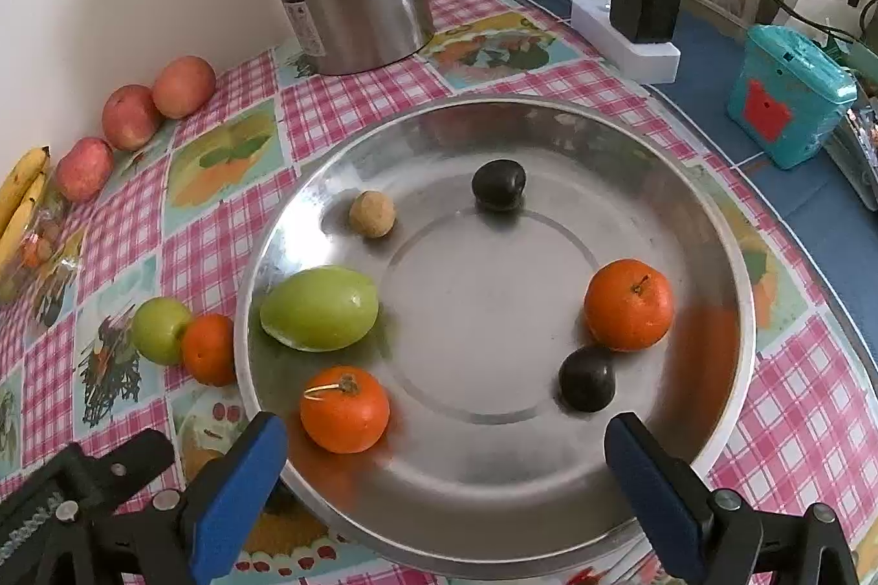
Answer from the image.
Input: 2.2 cm wide hole, the green fruit at (x=324, y=308) pass or not
Return a boolean.
Output: False
Input: Which is more close to camera, the white power strip or the green fruit at (x=324, y=308)?
Output: The green fruit
